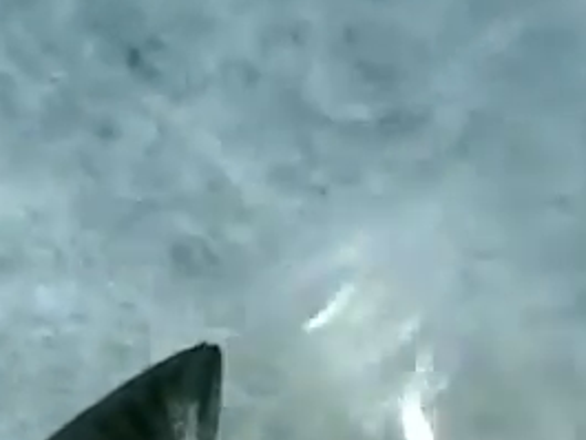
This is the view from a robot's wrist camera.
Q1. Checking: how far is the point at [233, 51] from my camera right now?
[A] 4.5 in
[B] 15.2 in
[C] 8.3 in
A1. [A] 4.5 in

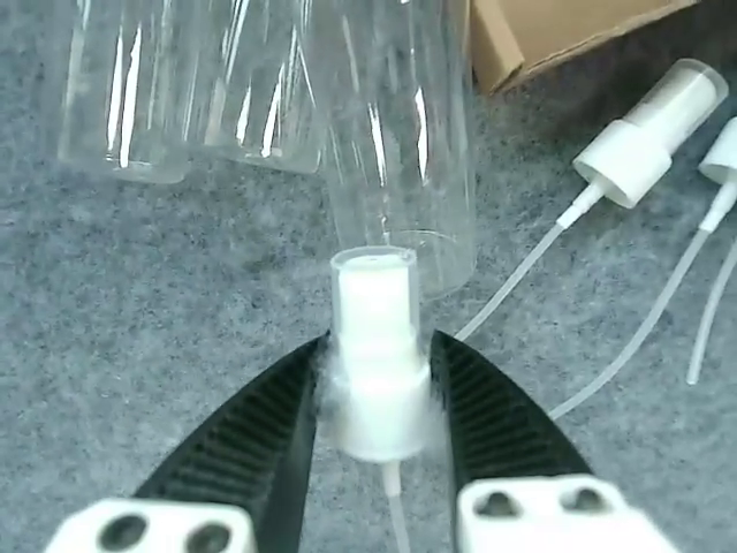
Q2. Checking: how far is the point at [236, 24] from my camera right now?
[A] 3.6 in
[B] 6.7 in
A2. [B] 6.7 in

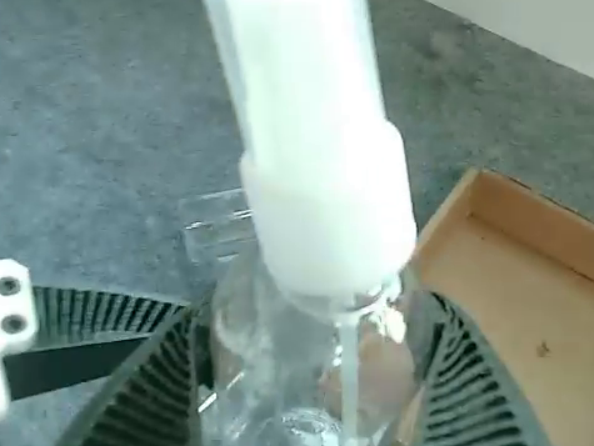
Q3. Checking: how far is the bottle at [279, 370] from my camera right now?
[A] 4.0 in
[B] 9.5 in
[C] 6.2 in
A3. [A] 4.0 in

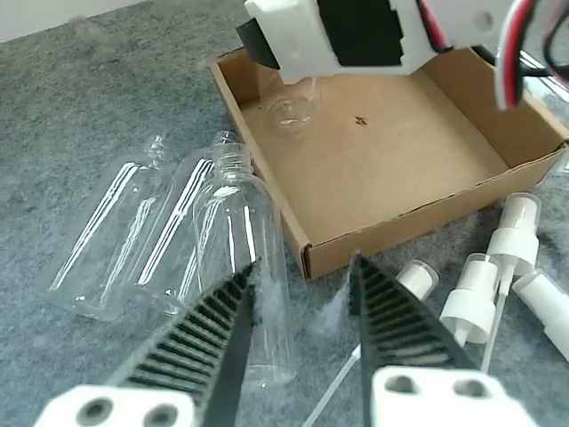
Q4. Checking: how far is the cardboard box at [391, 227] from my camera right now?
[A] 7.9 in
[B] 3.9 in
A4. [A] 7.9 in

